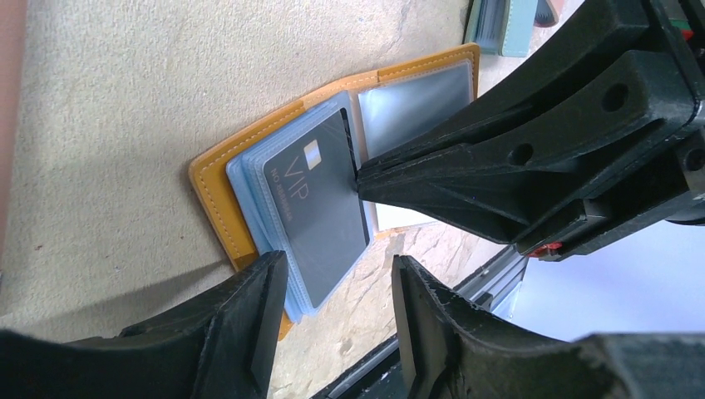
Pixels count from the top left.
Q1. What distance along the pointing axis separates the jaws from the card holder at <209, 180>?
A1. 0.8 cm ahead.

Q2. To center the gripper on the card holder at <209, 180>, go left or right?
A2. I'm going with left.

